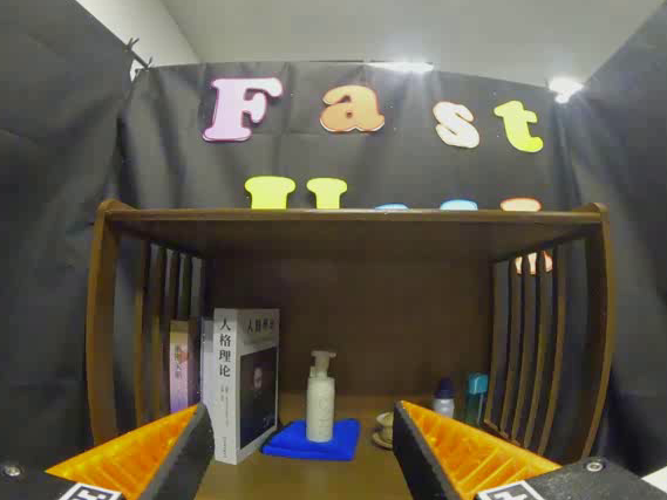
Please compute the straight-line distance between point (x=218, y=364) and the pump bottle at (x=320, y=397). Tell me briefly. -> My estimate is 175 millimeters.
How far do you reckon point (x=537, y=308) is from the blue cloth at (x=299, y=447)? Tell me briefly. -> The distance is about 409 millimeters.
From the camera's viewpoint, is the pump bottle at (x=320, y=397) closer in than point (x=413, y=15)? Reply YES or NO. -> YES
which one is more distant the blue cloth at (x=299, y=447) or point (x=307, y=72)
Tell me briefly. -> Point (x=307, y=72) is the farther one.
From the camera, how far is point (x=218, y=364)? Tell me briefly. -> Maybe 463 millimeters.
Point (x=537, y=274) closer than point (x=571, y=29)? Reply YES or NO. -> YES
